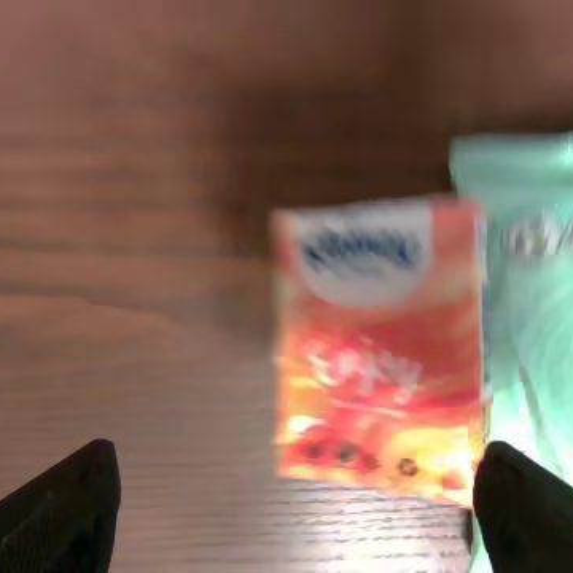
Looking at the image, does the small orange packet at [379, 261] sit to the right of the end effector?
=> Yes.
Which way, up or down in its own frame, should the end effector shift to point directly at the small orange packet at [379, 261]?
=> The gripper should go up.
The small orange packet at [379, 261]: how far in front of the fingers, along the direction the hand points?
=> Roughly 0.045 metres ahead of the tips.
